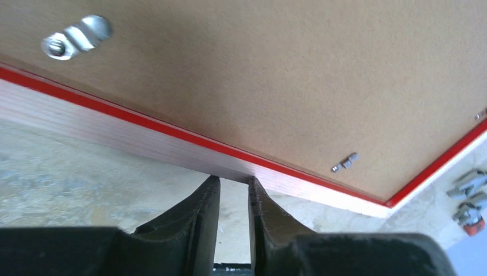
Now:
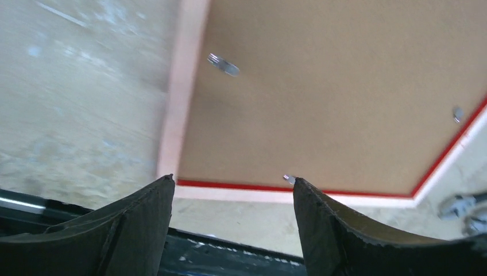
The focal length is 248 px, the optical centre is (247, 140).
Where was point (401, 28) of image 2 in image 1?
out of view
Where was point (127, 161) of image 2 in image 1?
[24, 182]
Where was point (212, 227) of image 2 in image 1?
hidden
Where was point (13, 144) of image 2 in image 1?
out of view
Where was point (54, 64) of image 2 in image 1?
out of view
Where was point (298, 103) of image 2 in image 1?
[320, 79]
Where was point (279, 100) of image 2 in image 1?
[293, 73]
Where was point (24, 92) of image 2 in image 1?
out of view
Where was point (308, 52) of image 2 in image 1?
out of view
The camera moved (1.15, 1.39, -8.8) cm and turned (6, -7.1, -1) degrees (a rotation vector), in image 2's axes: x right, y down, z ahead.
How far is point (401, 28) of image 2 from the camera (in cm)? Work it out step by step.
Same point in image 1: out of view, so can't triangulate
Depth ≈ 20.3 cm
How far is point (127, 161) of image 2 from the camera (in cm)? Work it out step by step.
Same point in image 1: (24, 182)
Lens distortion: small
With the camera's turn undone = (24, 182) rotated by (-6, 7.1, 1) degrees = (70, 201)
Shift in x = 70 - 127 = -57 px
Pixels from centre = 70 - 247 = -177 px
Depth = (focal length × move right - pixels from centre × move ahead) / shift = (248 × 1.15 - (-177) × (-8.8)) / (-57) = (285.2 - 1557.6) / (-57) = -1272.4 / (-57) = 22.3 cm
